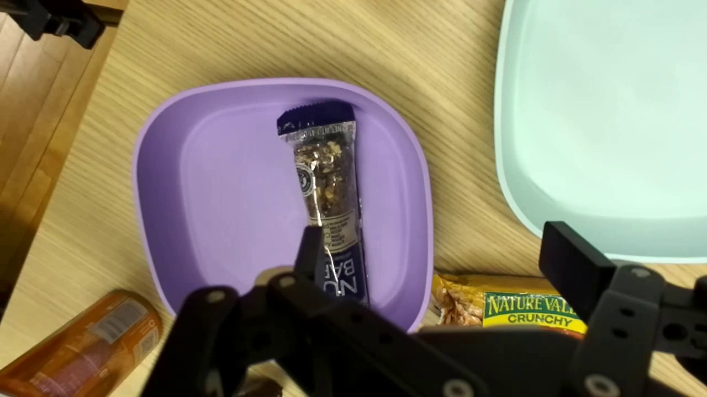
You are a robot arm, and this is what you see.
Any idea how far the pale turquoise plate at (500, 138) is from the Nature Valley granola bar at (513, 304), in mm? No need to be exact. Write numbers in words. one hundred three millimetres
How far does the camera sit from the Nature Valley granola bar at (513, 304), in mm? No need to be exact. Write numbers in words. two hundred forty-three millimetres
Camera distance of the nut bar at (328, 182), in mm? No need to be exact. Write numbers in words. two hundred thirty-five millimetres
